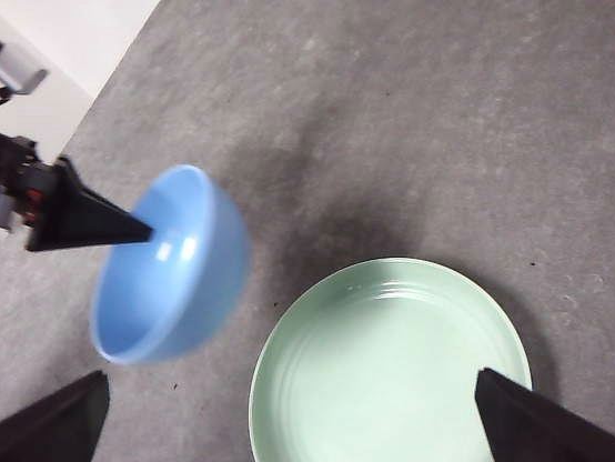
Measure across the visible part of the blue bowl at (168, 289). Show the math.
True span ≈ 12.6 cm
Edge pixels: (126, 362), (220, 190)
Span in pixels = √((220 - 126)² + (362 - 190)²) = 196 px
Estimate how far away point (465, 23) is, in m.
0.489
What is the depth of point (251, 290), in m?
0.469
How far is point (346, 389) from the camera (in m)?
0.370
